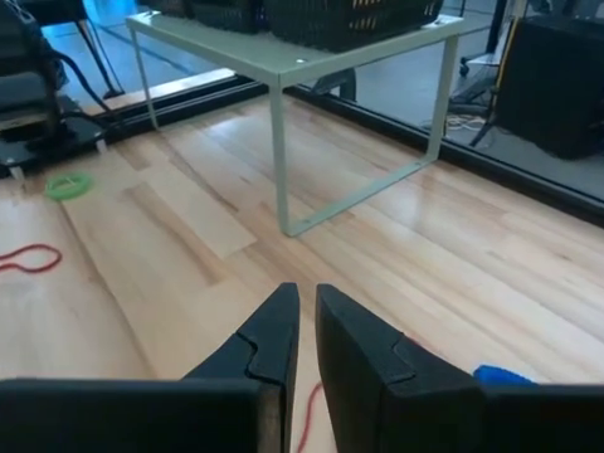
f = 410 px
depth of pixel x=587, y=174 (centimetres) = 201.8
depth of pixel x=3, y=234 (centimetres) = 39.7
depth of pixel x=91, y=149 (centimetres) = 53.3
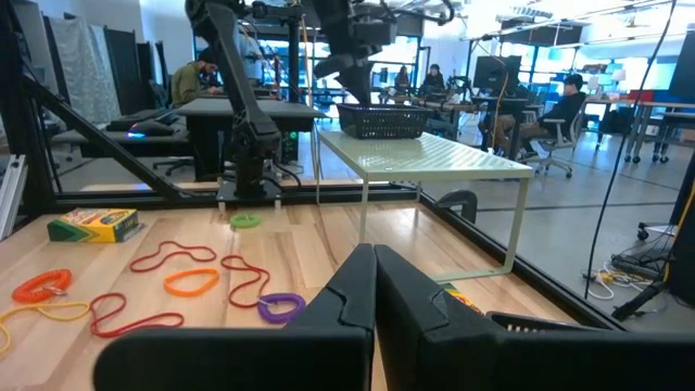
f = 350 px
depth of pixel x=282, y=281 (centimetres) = 45.3
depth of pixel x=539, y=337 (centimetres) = 3.5
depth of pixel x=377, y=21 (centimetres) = 54.0
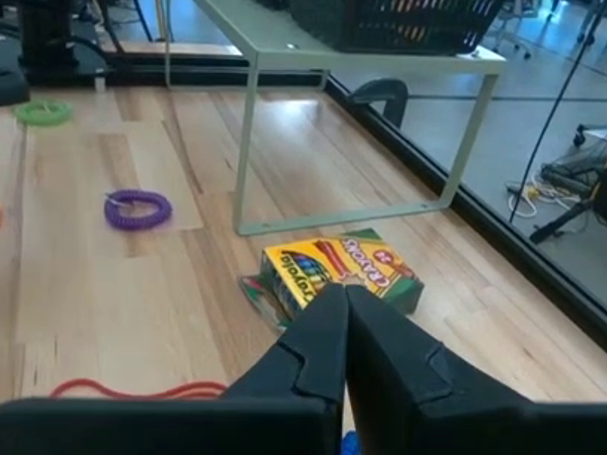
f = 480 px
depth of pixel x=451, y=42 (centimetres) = 37.9
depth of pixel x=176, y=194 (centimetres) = 43.7
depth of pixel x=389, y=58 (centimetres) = 36.2
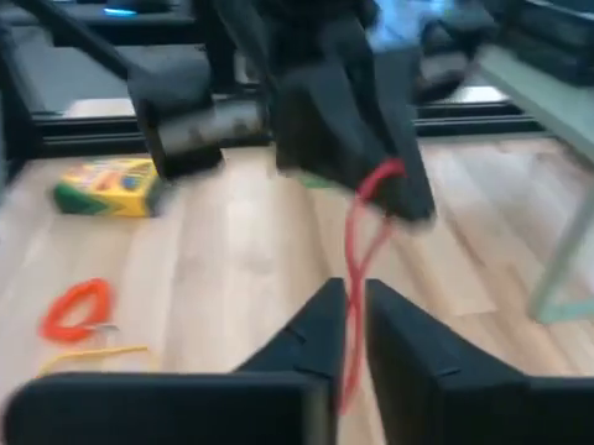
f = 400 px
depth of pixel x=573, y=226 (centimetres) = 27.0
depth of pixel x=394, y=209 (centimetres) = 16.1
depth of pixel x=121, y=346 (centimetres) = 31.1
